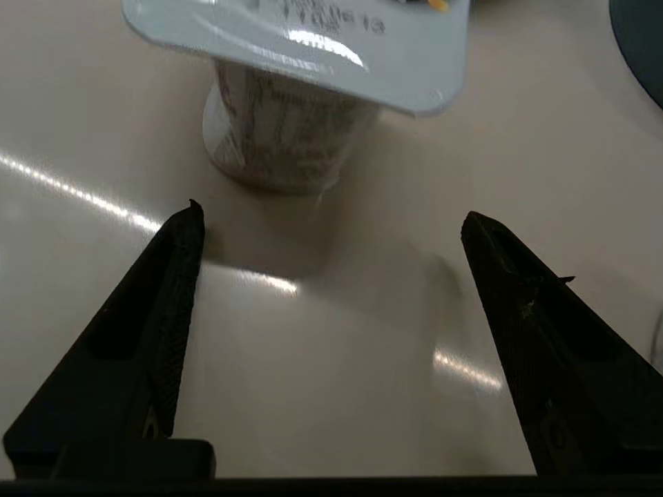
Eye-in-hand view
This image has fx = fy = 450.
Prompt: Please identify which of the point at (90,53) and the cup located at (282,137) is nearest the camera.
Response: the cup located at (282,137)

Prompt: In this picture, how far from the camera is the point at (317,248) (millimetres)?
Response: approximately 132 mm

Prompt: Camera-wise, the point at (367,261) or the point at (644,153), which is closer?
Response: the point at (367,261)

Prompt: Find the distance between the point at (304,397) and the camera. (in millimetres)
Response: approximately 119 mm

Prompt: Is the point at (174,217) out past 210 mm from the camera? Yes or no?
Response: no

